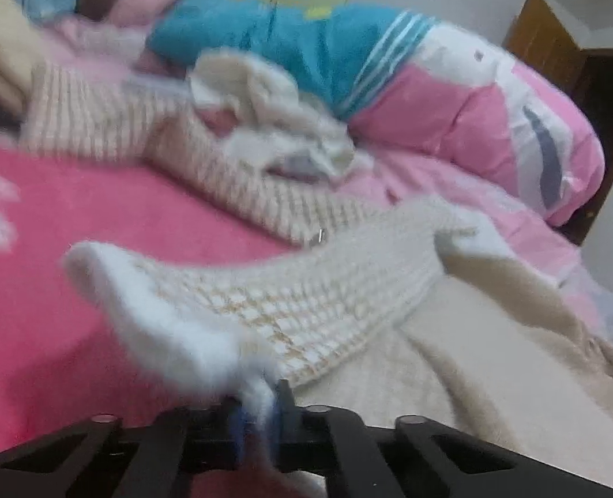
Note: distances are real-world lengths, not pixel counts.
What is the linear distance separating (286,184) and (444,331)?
0.229 meters

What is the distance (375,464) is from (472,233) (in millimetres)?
585

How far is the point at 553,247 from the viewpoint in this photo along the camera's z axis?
0.752 metres

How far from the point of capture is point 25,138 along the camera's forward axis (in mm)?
310

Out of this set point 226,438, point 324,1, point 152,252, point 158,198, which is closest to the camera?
point 226,438

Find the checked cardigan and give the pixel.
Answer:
(314, 301)

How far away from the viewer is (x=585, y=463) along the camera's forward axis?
264mm

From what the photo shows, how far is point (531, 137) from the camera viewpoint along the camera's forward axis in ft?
2.575

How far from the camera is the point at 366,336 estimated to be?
0.253 meters

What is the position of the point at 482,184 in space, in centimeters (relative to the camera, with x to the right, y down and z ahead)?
(35.1, -13.3, 79.7)

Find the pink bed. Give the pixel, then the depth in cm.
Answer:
[37, 266], 18.0 cm

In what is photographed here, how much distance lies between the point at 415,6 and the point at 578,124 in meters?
1.918

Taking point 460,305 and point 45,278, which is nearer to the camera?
point 45,278

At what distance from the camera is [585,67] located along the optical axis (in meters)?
2.293

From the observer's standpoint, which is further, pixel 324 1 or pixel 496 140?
pixel 324 1

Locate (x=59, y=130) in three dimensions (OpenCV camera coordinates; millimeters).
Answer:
(-220, -113, 332)

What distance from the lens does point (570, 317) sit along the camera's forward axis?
0.540m

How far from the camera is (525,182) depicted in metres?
0.816

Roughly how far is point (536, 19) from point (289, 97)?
2.341 metres
